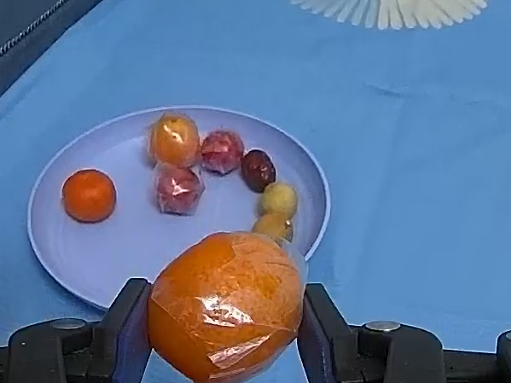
Planning a pinch grasp on the orange fruit at <87, 193>: how wide is it?
(A) 21 mm
(B) 37 mm
(B)
